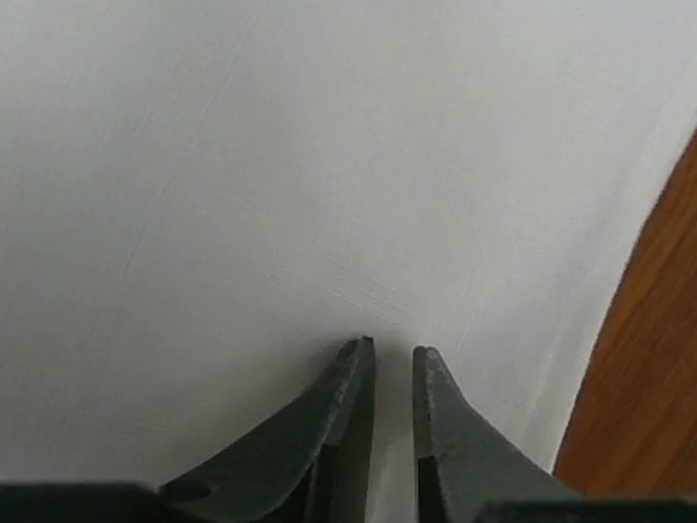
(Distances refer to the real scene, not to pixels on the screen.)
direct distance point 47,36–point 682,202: 0.15 m
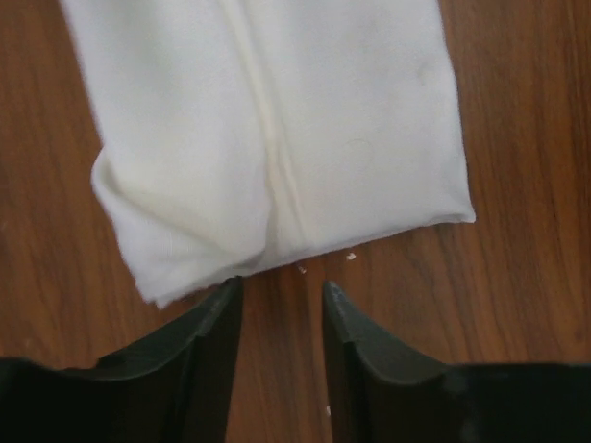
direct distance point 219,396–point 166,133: 0.12 m
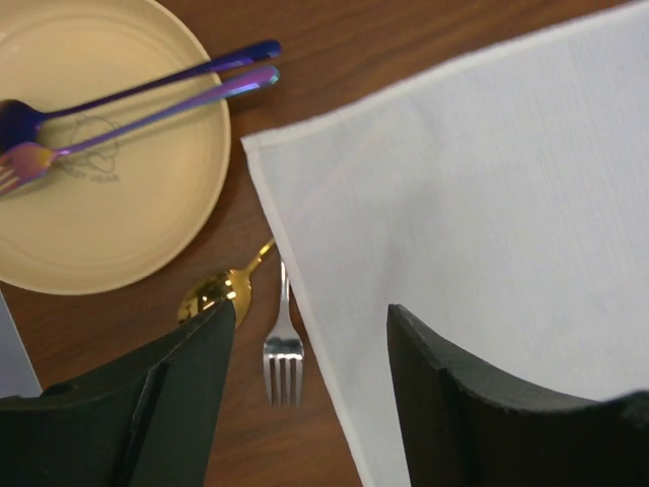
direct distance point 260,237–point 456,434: 0.22 m
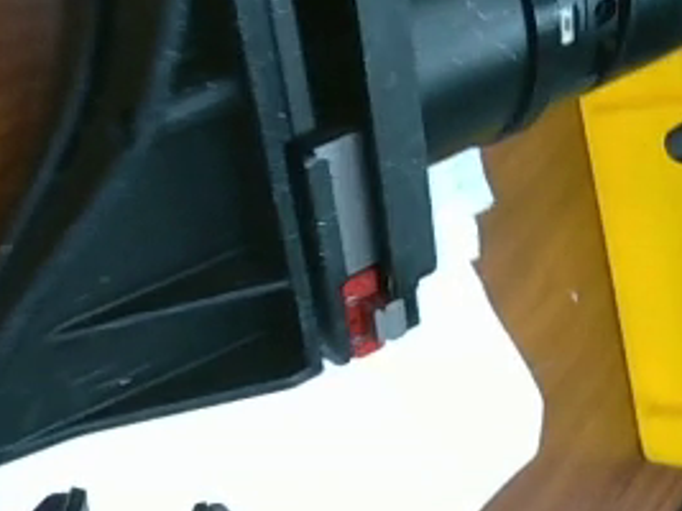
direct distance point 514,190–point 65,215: 0.27 m
